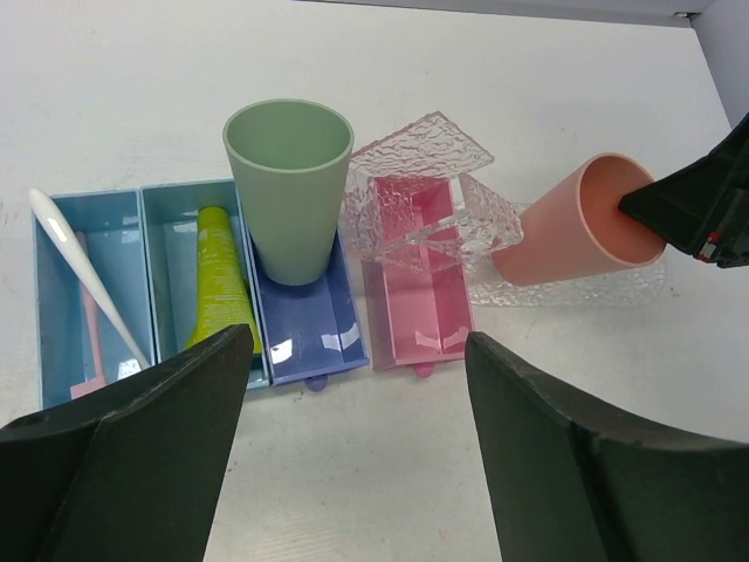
[request] In 3D, how far are the fingertips from the green cup at pixel x=287, y=145?
[reply] Measured at the fingertips, my distance to the green cup at pixel x=287, y=145 is 0.252 m.
[request] In 3D, how far are the fingertips from the toothbrush at pixel x=45, y=210?
[reply] Measured at the fingertips, my distance to the toothbrush at pixel x=45, y=210 is 0.299 m.
